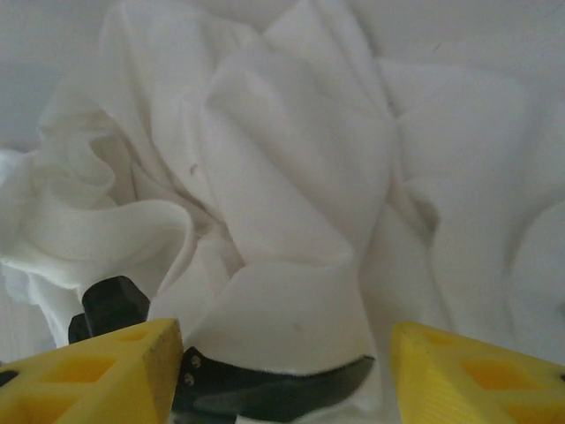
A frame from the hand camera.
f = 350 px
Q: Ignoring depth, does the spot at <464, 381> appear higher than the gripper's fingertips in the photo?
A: no
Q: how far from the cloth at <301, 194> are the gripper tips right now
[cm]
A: 4.0 centimeters
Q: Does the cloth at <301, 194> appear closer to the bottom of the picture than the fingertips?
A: no
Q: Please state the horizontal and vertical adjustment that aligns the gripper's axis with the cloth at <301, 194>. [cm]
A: 0.5 centimeters to the right / 3.1 centimeters up
